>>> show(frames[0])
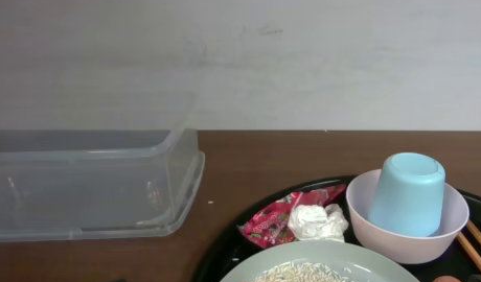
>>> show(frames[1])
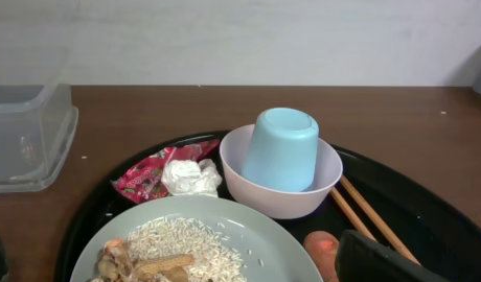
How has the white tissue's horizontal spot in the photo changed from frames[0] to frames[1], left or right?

Left.

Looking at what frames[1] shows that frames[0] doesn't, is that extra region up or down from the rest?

Down.

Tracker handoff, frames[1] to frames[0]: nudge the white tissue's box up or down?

Down.

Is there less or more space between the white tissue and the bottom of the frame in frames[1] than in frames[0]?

More.

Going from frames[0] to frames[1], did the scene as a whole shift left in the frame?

Yes.

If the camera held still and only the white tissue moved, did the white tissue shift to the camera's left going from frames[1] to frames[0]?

No.

